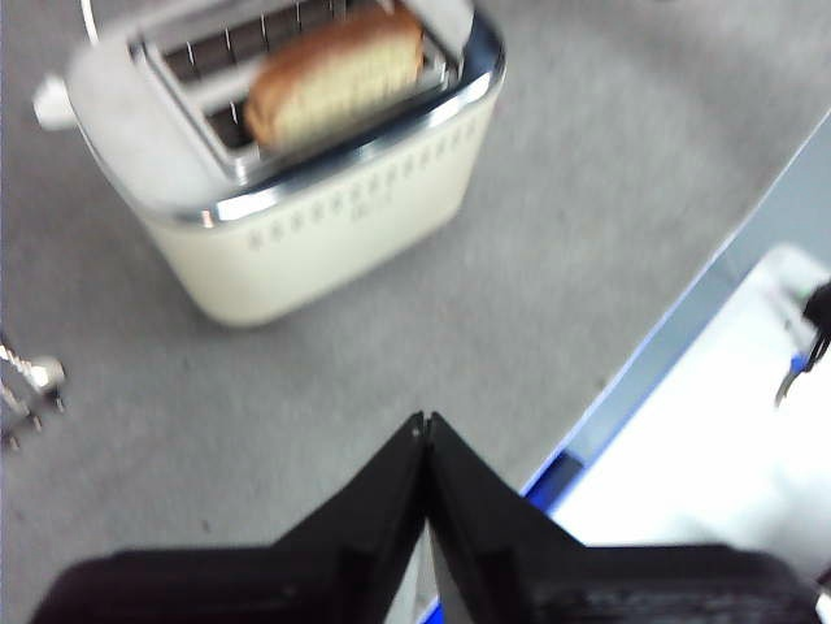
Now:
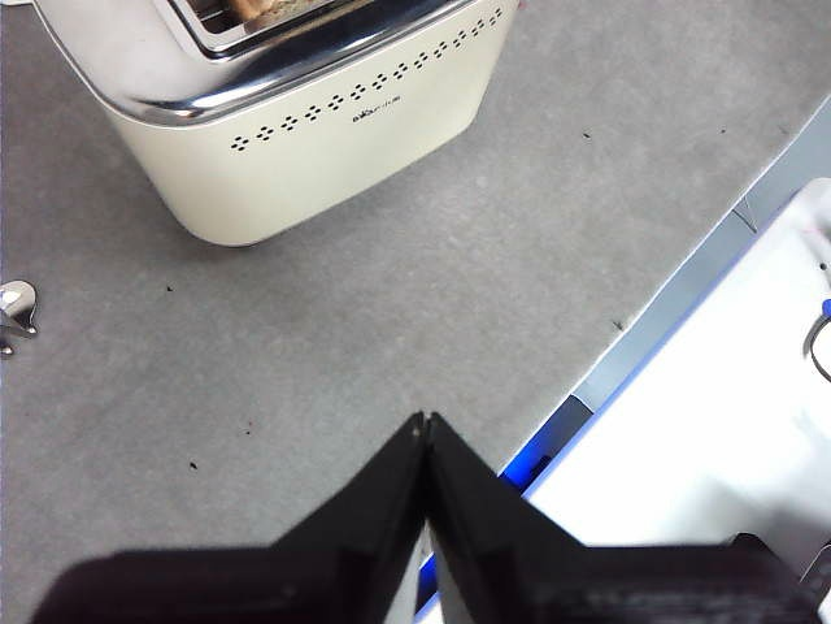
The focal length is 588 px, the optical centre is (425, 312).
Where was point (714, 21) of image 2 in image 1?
[671, 113]
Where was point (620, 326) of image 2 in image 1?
[602, 385]
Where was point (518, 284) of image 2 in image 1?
[505, 350]
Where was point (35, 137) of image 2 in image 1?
[70, 233]
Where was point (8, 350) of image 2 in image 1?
[38, 425]
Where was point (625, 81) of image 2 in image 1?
[593, 168]
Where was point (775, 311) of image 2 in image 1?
[746, 369]
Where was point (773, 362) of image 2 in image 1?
[748, 417]
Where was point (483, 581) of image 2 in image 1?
on the gripper
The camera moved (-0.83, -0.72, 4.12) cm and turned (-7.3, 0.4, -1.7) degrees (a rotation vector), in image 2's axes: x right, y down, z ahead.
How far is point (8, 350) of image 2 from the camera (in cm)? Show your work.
Match in image 1: (38, 425)
Lens distortion: small
Corrected for the turn = (38, 425) rotated by (7.3, -0.4, 1.7) degrees = (36, 338)
Parallax in x = 36 − 8 = 28 px
Pixels from centre = 36 − 425 = -389 px
Depth = (focal length × move right − pixels from centre × move ahead) / parallax = (588 × (-0.83) − (-389) × 4.12) / 28 = (-488.04 − (-1602.68)) / 28 = 1114.64 / 28 = 39.8 cm
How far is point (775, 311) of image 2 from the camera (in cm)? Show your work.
Match in image 1: (746, 369)
Lens distortion: small
Corrected for the turn = (746, 369) rotated by (7.3, -0.4, 1.7) degrees = (738, 303)
Parallax in x = 738 − 775 = -37 px
Pixels from centre = 738 − 425 = 313 px
Depth = (focal length × move right − pixels from centre × move ahead) / parallax = (588 × (-0.83) − 313 × 4.12) / (-37) = (-488.04 − 1289.56) / (-37) = -1777.6 / (-37) = 48.0 cm
